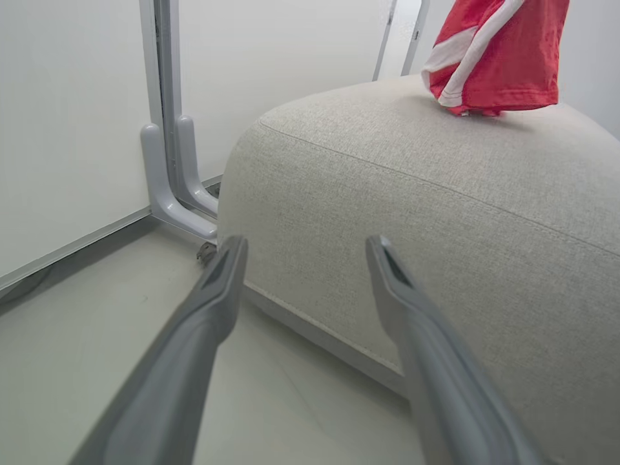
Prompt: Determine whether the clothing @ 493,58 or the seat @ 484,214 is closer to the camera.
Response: the seat

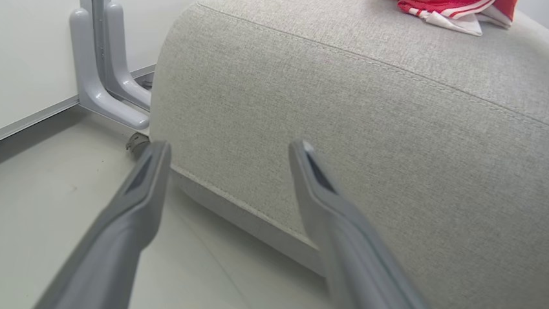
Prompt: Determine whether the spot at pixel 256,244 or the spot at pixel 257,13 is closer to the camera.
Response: the spot at pixel 257,13

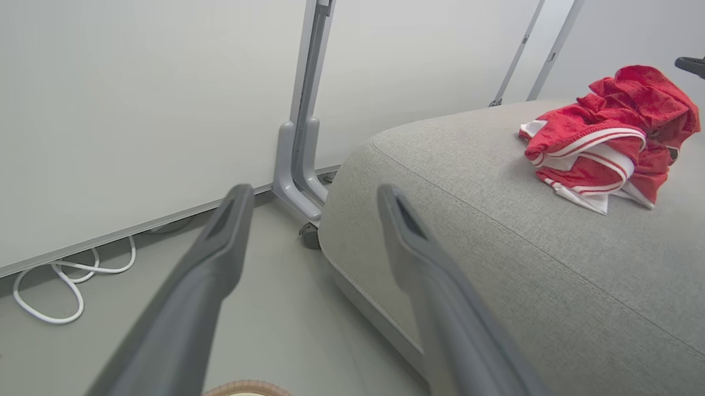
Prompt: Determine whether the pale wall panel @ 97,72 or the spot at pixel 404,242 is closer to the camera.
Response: the spot at pixel 404,242

